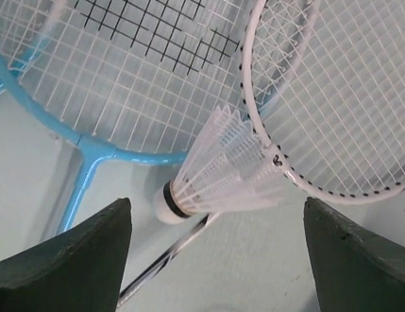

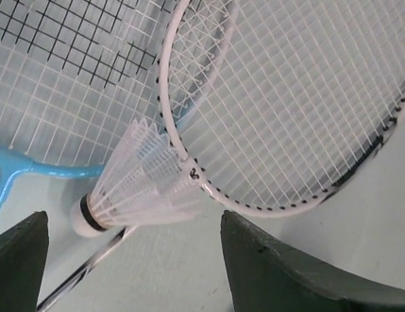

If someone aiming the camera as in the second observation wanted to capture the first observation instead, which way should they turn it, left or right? left
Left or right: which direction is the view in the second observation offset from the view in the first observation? right
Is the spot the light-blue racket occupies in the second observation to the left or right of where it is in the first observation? left
